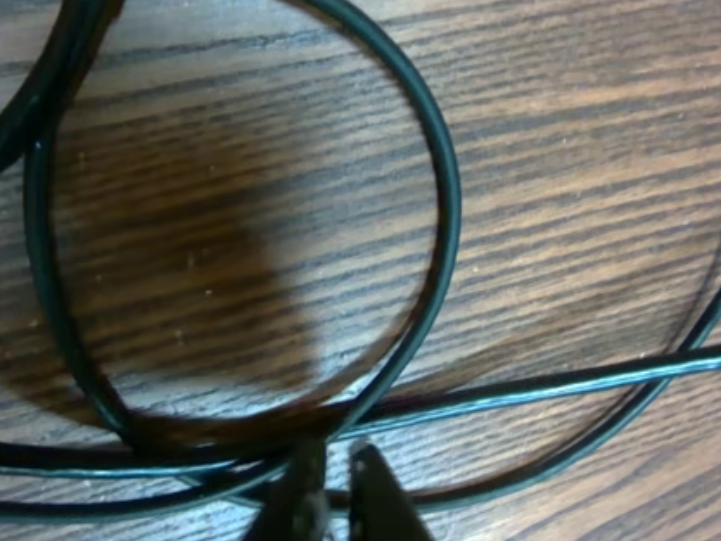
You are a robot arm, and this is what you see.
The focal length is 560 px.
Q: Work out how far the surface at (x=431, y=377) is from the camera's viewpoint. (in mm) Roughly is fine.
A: Roughly 118 millimeters
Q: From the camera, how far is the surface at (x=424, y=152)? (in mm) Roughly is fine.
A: Roughly 103 millimeters
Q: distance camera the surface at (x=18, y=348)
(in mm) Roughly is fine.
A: Roughly 93 millimeters
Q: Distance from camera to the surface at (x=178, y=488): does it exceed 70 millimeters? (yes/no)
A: Yes
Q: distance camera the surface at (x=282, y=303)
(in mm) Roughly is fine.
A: Roughly 104 millimeters
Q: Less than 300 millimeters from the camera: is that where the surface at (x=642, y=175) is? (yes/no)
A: Yes
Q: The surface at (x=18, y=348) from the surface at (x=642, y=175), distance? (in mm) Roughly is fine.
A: Roughly 124 millimeters
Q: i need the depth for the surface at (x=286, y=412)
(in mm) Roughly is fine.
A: Roughly 111 millimeters
